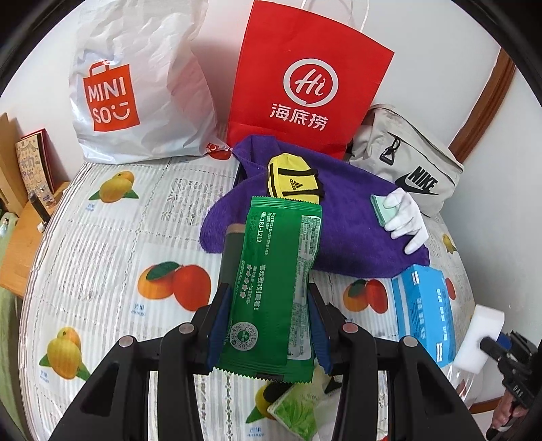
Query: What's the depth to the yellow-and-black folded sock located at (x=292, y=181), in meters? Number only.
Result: 0.307
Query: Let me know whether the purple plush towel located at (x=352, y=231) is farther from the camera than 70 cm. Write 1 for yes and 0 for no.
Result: 0
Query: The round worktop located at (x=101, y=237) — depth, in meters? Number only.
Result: 0.203
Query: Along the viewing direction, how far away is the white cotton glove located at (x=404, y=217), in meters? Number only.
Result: 0.316
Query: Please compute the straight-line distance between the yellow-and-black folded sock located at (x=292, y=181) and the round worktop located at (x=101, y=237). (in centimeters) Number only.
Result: 28.4
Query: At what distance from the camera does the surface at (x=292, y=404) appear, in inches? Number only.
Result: 5.7
